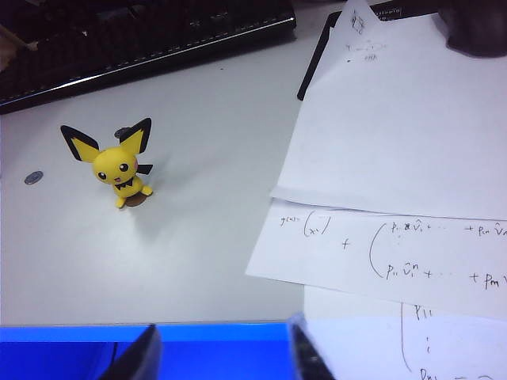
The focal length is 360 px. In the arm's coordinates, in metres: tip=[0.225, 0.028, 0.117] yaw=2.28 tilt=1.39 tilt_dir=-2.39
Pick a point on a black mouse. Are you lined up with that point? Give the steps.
Black mouse: at (476, 23)
Going straight down, the gripper lands: below the image
Offset right in the image ≈ 0.194 m
Offset up in the image ≈ 0.306 m
Image right, in the arm's axes = (cos(yaw), sin(yaw)) = (cos(2.28), sin(2.28)) = (-0.651, 0.759)
Image up, in the arm's axes = (-sin(yaw), cos(yaw)) = (-0.759, -0.651)
Move = offset right · image right + offset up · image up = 0.194 · (-0.651, 0.759) + 0.306 · (-0.759, -0.651) = (-0.359, -0.052) m
New position = tip + move = (0.225, 0.028) + (-0.359, -0.052) = (-0.134, -0.024) m
Length of the move = √((-0.359)² + (-0.052)²) = 0.363 m
Lined up (within 0.02 m)? 0.363 ≥ 0.02, so no
